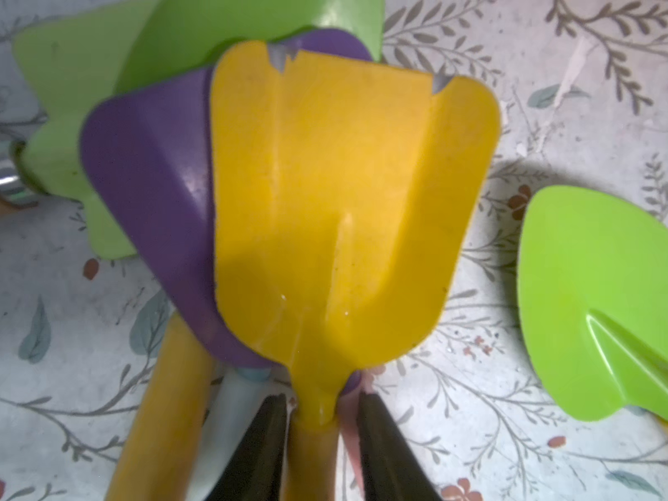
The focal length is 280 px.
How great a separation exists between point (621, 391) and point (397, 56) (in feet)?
0.51

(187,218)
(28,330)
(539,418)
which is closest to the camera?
(187,218)

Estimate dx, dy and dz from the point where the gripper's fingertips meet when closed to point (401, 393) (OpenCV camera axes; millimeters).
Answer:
(34, 5, 24)

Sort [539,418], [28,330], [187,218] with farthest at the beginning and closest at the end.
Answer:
[539,418] > [28,330] > [187,218]

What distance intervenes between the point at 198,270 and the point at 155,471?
0.07 meters

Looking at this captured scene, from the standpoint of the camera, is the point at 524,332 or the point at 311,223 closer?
the point at 311,223

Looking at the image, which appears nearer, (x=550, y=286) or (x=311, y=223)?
(x=311, y=223)

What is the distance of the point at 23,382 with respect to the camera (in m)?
0.10

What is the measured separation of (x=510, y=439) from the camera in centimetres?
12.6

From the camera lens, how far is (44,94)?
8.5cm

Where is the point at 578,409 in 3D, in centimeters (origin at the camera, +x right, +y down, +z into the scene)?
(9.8, 6.0, 11.9)

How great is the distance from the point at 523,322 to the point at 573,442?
0.218 feet

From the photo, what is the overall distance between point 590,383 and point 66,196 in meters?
0.21

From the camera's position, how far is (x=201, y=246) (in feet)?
0.23

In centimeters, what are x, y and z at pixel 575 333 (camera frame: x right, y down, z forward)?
(9.8, 3.2, 12.1)

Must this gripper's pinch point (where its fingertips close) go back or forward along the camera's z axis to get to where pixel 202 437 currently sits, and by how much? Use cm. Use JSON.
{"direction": "forward", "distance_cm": 1.7}

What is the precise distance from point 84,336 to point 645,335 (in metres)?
0.23

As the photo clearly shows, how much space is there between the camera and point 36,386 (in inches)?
4.13

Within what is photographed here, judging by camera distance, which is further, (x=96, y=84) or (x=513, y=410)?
(x=513, y=410)

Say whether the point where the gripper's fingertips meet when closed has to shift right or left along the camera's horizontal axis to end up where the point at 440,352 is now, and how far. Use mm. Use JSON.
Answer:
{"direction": "right", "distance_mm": 49}

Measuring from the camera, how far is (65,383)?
4.16 inches

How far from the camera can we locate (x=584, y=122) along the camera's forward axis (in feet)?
0.37

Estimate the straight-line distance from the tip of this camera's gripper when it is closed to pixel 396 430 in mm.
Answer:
30

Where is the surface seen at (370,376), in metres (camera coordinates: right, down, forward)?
(0.014, 0.048, 0.116)

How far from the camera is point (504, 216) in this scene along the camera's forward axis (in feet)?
0.38

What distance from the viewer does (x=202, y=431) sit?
0.369ft

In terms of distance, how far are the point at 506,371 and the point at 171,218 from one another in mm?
136
